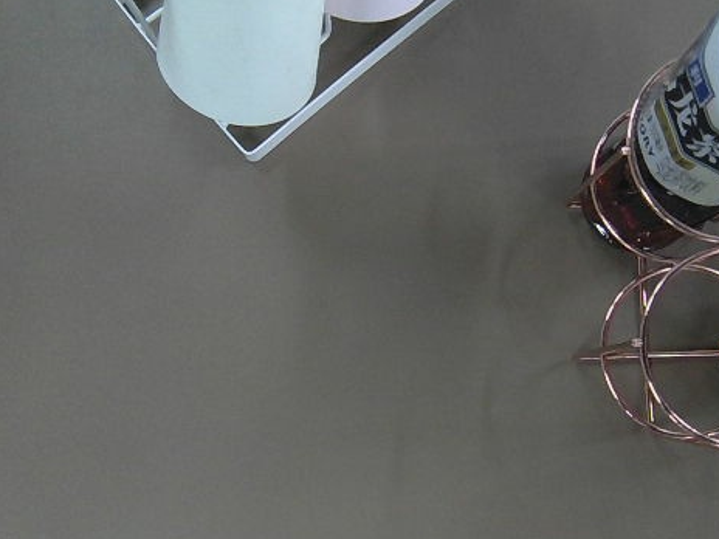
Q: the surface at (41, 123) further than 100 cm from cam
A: nope
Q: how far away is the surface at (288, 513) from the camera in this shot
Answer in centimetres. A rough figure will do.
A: 40
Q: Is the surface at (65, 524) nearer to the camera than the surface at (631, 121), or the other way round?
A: surface at (631, 121)
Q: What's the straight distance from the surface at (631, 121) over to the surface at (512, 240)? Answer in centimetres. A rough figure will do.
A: 12
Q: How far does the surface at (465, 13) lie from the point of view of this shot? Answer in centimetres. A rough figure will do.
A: 44
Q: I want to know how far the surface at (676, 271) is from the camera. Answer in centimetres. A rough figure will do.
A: 41
